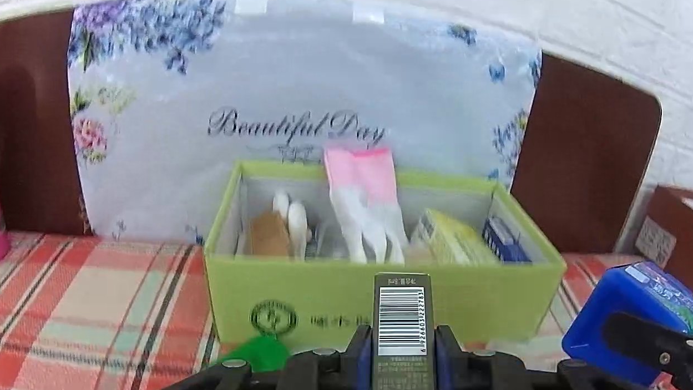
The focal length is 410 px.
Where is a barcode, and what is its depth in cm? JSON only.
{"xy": [404, 348], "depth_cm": 13.3}
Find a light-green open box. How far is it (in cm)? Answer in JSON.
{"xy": [499, 303], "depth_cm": 32.5}
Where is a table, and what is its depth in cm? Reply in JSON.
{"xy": [77, 303], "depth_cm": 28.4}
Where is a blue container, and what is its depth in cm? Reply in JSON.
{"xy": [604, 302], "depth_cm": 18.3}
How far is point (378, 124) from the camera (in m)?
0.39
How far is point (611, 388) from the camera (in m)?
0.08
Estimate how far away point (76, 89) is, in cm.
29.0
